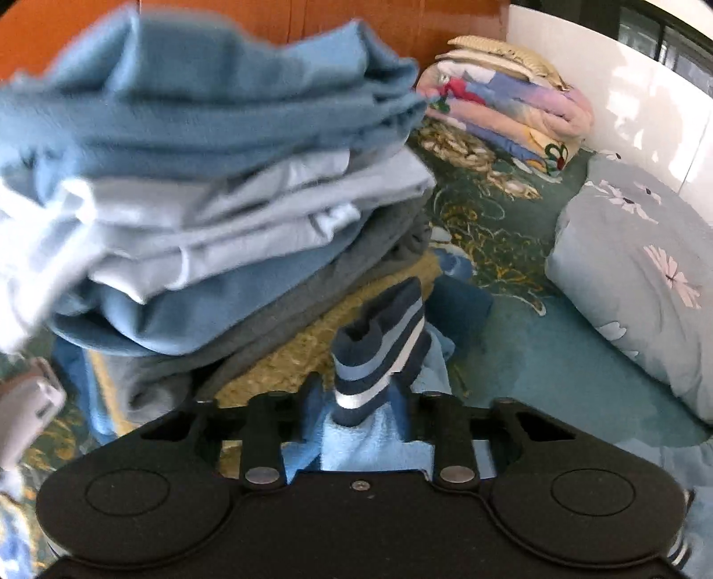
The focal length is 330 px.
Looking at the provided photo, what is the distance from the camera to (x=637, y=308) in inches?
13.81

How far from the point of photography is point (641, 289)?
1.271 feet

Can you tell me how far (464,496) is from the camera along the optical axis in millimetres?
53

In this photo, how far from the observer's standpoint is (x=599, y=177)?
2.523 ft

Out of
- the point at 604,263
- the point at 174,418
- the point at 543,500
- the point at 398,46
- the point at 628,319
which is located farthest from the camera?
the point at 398,46

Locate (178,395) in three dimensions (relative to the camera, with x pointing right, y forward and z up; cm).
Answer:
(-10.3, 15.9, -5.5)

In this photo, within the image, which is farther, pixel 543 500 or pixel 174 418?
pixel 174 418

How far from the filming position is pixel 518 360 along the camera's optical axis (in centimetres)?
35.7

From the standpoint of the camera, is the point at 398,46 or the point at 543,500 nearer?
the point at 543,500

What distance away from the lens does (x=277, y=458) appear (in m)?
0.065

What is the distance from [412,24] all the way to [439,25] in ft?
0.438

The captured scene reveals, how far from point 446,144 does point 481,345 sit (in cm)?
58.0

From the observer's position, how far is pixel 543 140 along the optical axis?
0.600 meters

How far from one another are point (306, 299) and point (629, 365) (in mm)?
406

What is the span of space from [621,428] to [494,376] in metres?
0.196

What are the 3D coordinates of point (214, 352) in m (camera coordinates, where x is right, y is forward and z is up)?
(-0.080, 0.165, -0.030)

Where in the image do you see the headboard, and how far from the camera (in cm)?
[401, 26], 59.1 cm

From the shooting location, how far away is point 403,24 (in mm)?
590
